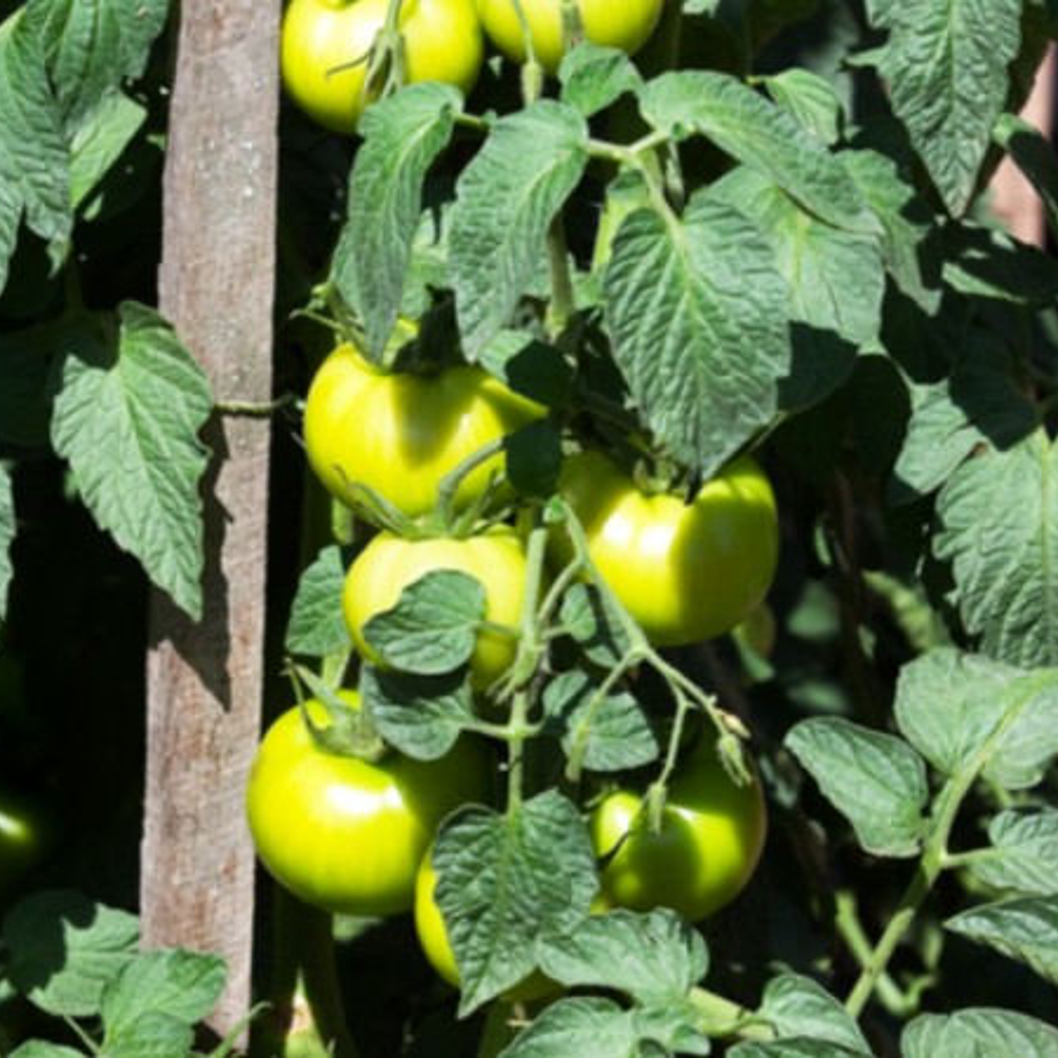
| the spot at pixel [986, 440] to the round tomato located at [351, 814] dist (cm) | 21.6 |
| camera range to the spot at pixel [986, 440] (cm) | 114.5 |
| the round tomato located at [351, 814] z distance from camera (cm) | 110.9 |
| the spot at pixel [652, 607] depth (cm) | 108.2 |
